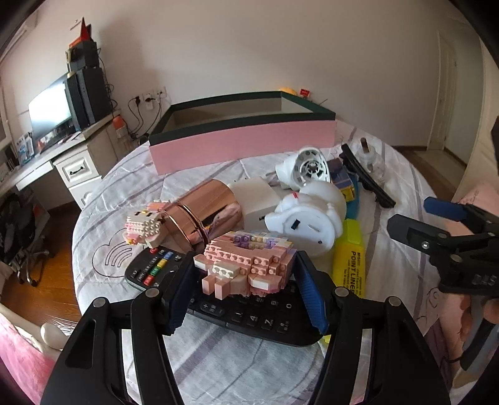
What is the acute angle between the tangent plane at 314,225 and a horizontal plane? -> approximately 70°
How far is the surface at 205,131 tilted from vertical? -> approximately 13°
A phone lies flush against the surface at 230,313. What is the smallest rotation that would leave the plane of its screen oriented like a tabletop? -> approximately 3°
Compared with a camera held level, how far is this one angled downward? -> approximately 40°
